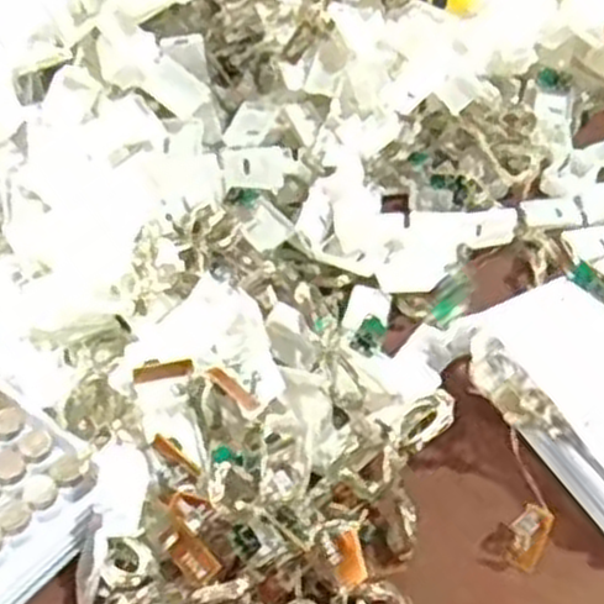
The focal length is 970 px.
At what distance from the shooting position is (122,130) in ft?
1.427

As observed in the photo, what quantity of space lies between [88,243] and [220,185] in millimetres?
65

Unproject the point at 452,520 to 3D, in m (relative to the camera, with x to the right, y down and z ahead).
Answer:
(0.055, 0.079, 0.349)

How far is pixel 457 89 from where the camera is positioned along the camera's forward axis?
0.467 metres

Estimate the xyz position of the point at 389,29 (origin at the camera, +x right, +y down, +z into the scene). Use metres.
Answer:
(0.044, -0.137, 0.488)

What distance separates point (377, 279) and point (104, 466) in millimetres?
145

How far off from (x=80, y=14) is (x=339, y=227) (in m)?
0.152

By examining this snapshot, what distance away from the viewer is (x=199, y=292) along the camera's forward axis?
37.8 cm

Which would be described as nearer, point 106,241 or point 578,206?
point 106,241

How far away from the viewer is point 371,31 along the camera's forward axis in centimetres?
48.8

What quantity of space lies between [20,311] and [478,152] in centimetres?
22.7

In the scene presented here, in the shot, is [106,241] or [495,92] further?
[495,92]

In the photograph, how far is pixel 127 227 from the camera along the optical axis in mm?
406

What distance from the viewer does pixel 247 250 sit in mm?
421

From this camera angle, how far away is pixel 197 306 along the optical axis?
376 millimetres

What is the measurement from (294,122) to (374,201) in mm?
77

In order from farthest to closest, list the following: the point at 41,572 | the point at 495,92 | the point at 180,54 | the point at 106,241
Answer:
the point at 495,92, the point at 180,54, the point at 106,241, the point at 41,572

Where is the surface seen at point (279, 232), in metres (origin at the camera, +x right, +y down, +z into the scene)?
(-0.010, -0.030, 0.424)

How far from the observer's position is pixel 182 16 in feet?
1.531

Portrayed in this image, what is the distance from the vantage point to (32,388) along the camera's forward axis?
36.5cm

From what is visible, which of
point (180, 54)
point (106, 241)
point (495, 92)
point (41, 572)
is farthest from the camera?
point (495, 92)

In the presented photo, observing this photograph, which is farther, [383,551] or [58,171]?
[58,171]

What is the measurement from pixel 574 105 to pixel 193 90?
20.3cm
